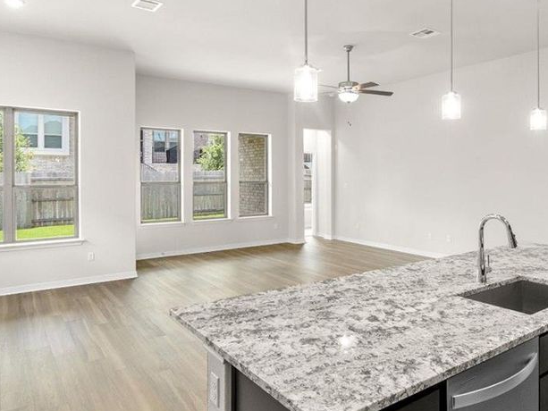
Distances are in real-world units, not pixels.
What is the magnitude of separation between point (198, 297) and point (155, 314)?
701 millimetres

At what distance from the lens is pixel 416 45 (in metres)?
5.40

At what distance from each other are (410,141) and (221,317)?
6.53m

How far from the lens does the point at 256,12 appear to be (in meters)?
4.42

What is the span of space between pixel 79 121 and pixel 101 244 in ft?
5.30

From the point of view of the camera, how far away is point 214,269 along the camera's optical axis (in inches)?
260

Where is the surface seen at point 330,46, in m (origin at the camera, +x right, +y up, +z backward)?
(0.74, 2.08, -5.47)

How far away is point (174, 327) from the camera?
4150mm

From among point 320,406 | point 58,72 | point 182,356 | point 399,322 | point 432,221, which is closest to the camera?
point 320,406

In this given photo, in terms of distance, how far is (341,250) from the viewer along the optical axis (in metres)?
8.00

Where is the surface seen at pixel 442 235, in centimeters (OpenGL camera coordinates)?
(282, -50, -696)

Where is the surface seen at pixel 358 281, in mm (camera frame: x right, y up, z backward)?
(432, -384, -2150)

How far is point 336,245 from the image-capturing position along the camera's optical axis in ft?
28.2

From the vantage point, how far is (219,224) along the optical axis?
27.0 feet

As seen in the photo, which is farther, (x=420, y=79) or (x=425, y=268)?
(x=420, y=79)

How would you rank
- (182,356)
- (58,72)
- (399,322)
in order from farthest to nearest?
(58,72) > (182,356) > (399,322)

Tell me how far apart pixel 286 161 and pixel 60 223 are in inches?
174

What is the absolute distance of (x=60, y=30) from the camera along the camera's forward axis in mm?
5154

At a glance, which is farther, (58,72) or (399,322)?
(58,72)

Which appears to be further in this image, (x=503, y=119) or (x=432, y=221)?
(x=432, y=221)

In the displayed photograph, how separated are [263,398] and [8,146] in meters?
5.41

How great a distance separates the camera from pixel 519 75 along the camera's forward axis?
5703 millimetres

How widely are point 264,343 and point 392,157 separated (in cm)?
694
